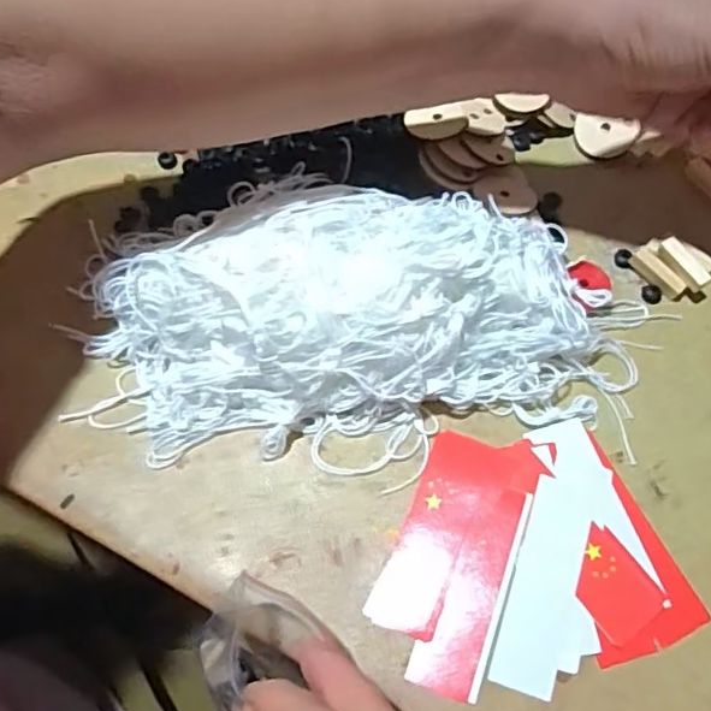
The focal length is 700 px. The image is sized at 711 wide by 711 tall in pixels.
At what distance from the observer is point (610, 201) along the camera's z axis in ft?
1.265

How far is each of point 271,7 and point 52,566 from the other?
0.420 meters

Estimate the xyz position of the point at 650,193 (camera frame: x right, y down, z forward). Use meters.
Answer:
(0.165, -0.091, 0.383)

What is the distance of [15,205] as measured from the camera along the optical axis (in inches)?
15.33

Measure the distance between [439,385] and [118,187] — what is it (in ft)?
0.693

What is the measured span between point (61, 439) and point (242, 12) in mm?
202

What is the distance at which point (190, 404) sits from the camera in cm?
32.9

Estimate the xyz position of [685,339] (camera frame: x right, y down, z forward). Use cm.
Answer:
(16.7, -0.8, 34.2)

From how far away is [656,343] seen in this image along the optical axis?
1.121 ft

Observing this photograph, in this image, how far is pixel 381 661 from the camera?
0.284 meters

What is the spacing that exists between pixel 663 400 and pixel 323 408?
0.164m

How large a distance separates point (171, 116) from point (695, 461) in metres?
0.275

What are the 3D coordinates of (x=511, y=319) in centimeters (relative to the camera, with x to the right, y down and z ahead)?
(7.4, -1.7, 32.5)

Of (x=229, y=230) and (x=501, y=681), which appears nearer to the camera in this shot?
(x=501, y=681)

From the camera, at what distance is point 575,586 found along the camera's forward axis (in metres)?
0.291

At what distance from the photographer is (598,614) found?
286 millimetres

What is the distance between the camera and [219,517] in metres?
0.313

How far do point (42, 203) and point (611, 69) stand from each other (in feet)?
0.967

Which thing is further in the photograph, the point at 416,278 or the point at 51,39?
the point at 416,278

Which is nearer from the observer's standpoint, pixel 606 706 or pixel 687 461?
pixel 606 706

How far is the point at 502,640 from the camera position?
0.284 metres

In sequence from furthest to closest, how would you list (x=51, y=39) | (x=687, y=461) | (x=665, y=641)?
1. (x=687, y=461)
2. (x=665, y=641)
3. (x=51, y=39)

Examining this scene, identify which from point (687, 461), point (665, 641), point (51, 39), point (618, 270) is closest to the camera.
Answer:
point (51, 39)
